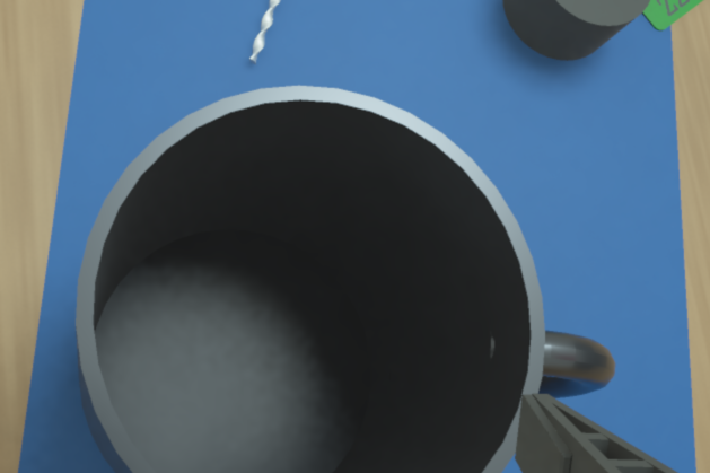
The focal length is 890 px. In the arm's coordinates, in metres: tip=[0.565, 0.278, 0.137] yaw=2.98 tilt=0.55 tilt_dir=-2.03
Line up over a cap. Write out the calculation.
Cap: pixel (575, 3)
Spot straight below the gripper: (138, 439)
Offset right in the picture ≈ 0.133 m
Offset up in the picture ≈ 0.142 m
Picture right, in the arm's axes = (cos(yaw), sin(yaw)) = (cos(2.98), sin(2.98)) = (-0.987, 0.161)
Picture up, in the arm's axes = (-sin(yaw), cos(yaw)) = (-0.161, -0.987)
Move = offset right * picture right + offset up * picture up = 0.133 * (-0.987, 0.161) + 0.142 * (-0.161, -0.987) = (-0.154, -0.119) m
Goal = tip + move = (0.565, 0.278) + (-0.154, -0.119) = (0.411, 0.159) m
Length of the move = sqrt((-0.154)^2 + (-0.119)^2) = 0.195 m
Lined up before moving (within 0.02 m)? 0.195 >= 0.02, so no
